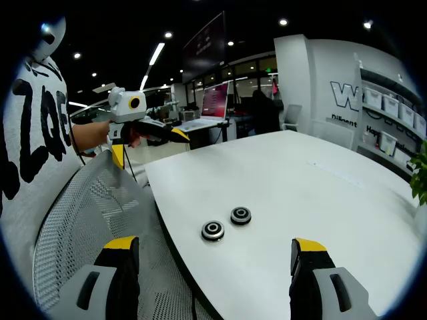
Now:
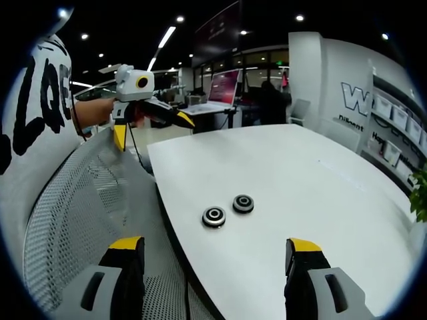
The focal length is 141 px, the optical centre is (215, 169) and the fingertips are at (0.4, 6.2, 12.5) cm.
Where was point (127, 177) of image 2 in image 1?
[127, 198]
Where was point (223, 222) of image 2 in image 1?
[222, 235]
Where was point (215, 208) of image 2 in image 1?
[213, 222]
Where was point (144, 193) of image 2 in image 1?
[144, 211]
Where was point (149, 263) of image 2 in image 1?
[156, 278]
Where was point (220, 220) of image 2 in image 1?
[219, 233]
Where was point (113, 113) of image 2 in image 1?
[110, 134]
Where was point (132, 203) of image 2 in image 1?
[133, 221]
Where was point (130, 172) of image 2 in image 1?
[129, 192]
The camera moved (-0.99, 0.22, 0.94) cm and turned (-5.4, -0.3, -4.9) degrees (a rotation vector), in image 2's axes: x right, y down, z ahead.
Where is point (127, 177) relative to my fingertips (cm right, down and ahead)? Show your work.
In image 1: (127, 198)
Lens distortion: too large to triangulate
Depth by eye ≈ 24.7 cm
Right of the camera ≈ -17.8 cm
Down from the camera ≈ 1.7 cm
From the fingertips = (right, down, depth) - fingertips = (-17.8, 1.7, 24.7) - (0.4, 6.2, 12.5) = (-18.2, -4.5, 12.2) cm
Between the fingers? no
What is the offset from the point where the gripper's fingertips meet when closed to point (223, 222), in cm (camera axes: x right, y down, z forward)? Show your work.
In image 1: (222, 235)
Lens distortion: small
Corrected for the turn = (222, 235) rotated by (5.4, 0.3, 4.9) degrees = (218, 220)
Disparity in x = 218 - 223 = -5 px, too small to triangulate
Depth by eye ≈ 24.5 cm
Right of the camera ≈ 1.5 cm
Down from the camera ≈ 9.7 cm
From the fingertips = (right, down, depth) - fingertips = (1.5, 9.7, 24.5) - (0.4, 6.2, 12.5) = (1.1, 3.5, 12.0) cm
Between the fingers? no
